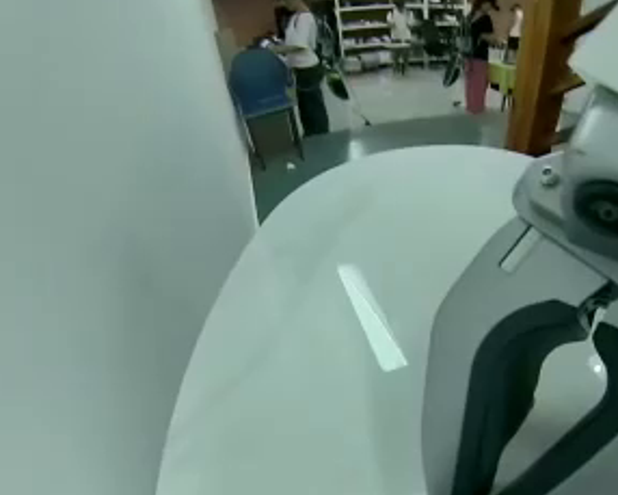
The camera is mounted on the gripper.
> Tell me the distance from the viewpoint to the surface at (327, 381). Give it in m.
Somewhere near 0.183 m.
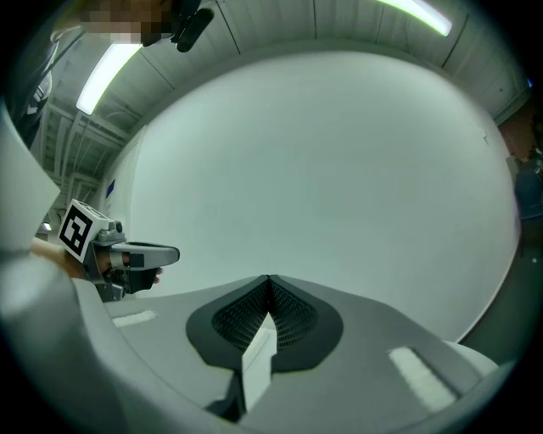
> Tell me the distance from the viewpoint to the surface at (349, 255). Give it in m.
Somewhere near 0.319 m.
